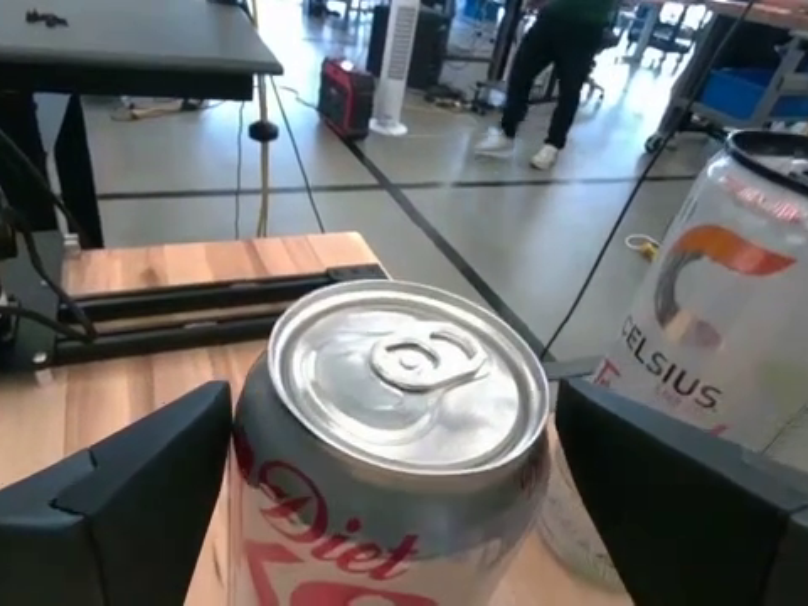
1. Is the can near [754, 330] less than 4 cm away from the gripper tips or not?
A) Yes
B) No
B)
